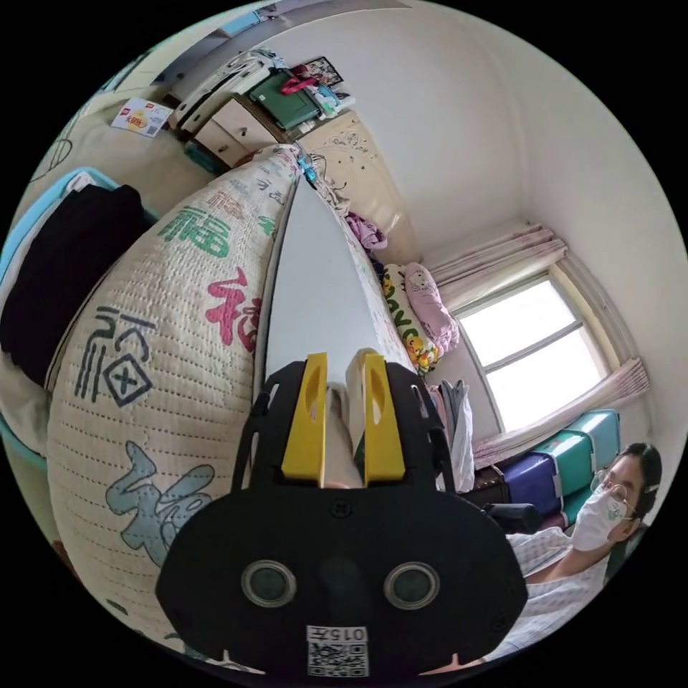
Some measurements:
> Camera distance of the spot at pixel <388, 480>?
Looks like 6.0 centimeters.
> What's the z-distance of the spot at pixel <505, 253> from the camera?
It's roughly 216.1 centimeters from the lens.
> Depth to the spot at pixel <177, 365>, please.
That's 15.0 centimeters.
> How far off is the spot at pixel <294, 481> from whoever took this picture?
It's about 6.0 centimeters away.
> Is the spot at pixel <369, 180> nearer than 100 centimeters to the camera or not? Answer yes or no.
No.
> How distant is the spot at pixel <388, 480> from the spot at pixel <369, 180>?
~271.1 centimeters
